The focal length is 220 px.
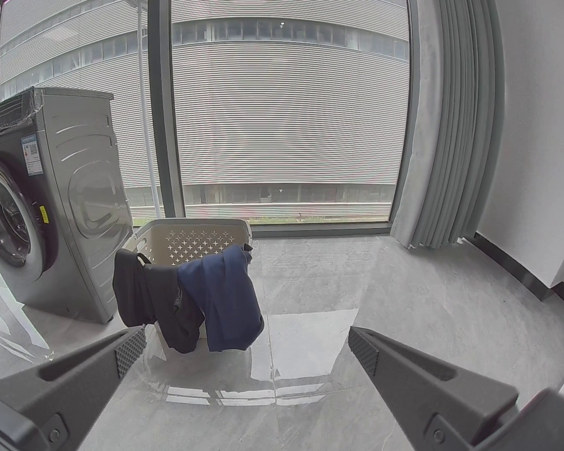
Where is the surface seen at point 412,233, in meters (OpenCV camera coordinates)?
(0.796, 0.050, 1.264)

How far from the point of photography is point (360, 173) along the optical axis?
1.392 metres

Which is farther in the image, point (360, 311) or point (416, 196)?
point (416, 196)

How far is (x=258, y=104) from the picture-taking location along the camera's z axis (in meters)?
1.104

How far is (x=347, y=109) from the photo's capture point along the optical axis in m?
1.198

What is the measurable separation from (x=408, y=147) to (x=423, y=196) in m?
0.371

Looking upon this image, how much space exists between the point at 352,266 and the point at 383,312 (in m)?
0.324

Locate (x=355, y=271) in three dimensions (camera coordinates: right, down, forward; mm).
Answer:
(379, 236, 1109)

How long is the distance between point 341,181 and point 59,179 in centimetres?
141.1

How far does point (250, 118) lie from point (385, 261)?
1096 mm

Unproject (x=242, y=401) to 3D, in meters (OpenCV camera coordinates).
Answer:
(-0.090, 0.494, 0.508)

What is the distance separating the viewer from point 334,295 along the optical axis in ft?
3.086

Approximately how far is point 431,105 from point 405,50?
466 millimetres

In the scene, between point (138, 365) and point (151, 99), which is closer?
point (138, 365)

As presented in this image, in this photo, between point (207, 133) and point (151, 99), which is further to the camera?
point (207, 133)

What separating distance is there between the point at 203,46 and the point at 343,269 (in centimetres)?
139.0

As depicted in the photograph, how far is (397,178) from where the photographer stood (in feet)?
4.766

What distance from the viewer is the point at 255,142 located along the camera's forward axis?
1193 mm

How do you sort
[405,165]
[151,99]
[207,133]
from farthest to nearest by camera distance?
[405,165]
[207,133]
[151,99]

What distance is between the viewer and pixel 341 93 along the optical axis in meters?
1.151

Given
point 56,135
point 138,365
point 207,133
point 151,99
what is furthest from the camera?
point 207,133

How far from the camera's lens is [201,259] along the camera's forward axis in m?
0.525

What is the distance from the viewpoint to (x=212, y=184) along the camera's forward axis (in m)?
1.252
